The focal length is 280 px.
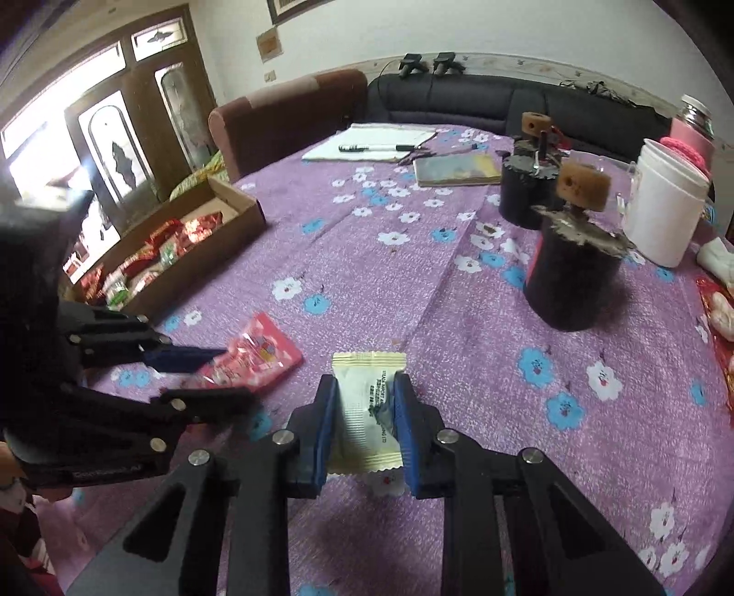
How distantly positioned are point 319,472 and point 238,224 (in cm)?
25.5

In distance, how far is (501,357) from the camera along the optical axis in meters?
0.144

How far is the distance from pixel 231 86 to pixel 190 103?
0.507m

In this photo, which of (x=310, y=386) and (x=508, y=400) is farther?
(x=310, y=386)

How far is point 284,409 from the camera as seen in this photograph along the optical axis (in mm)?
148

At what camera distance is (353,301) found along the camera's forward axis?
0.192 metres

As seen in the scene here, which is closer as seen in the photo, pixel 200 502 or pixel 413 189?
pixel 200 502

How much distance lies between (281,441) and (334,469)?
4.2cm

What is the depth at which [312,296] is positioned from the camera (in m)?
0.202

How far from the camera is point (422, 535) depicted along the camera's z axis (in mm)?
94

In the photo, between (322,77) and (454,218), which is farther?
(322,77)

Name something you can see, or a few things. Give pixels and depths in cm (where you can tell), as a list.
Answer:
- cream-white snack packet (362,404): 11.6 cm
- white cup (661,201)

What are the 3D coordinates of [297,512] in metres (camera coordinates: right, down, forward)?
(-0.033, 0.099, 0.108)

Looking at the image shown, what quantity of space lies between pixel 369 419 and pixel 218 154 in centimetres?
294.1

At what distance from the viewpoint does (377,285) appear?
0.197 meters

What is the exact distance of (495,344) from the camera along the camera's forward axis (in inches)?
5.91

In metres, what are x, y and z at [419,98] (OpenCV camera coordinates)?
(0.262, -1.025, 1.075)

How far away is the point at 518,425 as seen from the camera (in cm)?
11.8
